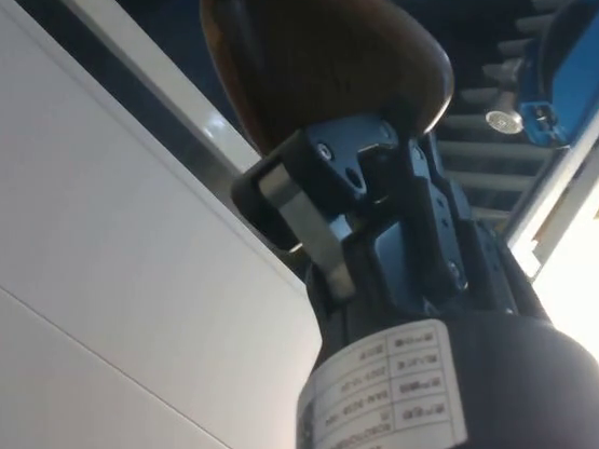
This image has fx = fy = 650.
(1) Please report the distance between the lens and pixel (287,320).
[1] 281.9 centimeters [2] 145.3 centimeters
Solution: 2
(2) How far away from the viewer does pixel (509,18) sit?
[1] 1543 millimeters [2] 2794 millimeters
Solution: 2
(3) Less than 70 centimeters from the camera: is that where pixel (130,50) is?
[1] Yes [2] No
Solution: 2
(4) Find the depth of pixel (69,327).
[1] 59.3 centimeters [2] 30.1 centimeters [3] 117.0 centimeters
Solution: 3
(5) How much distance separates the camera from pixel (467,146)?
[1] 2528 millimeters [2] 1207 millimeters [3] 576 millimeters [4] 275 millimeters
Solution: 1
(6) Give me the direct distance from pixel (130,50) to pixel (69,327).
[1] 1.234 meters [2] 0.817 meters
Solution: 2
